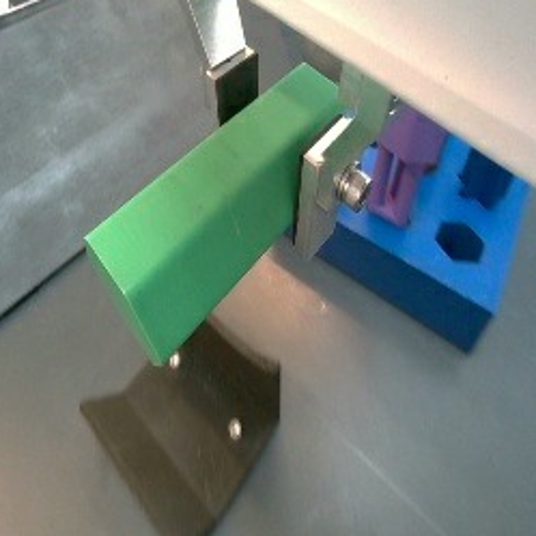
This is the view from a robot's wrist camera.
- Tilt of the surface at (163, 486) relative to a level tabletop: 50°
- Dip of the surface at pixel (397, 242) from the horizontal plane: 0°
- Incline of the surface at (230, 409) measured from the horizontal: 0°
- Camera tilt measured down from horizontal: 50°
